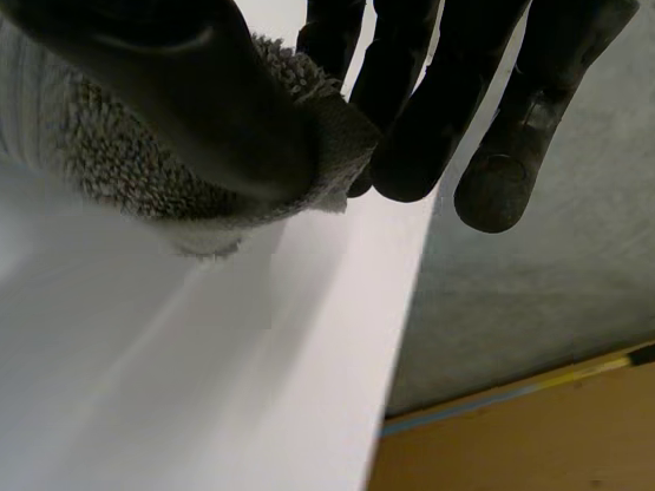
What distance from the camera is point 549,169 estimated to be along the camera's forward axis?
682 mm

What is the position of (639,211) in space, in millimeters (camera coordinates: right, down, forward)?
(466, -50, 674)

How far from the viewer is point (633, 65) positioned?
1.853ft

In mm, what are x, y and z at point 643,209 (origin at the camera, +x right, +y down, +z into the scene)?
(471, -53, 671)

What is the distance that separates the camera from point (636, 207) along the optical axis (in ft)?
2.203

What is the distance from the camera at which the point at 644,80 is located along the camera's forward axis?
0.571 m

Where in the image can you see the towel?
[99, 158]

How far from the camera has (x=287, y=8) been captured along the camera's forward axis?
407 mm

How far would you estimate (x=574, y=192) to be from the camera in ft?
2.262

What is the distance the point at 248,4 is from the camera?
362 mm

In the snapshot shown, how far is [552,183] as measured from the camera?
0.690 metres
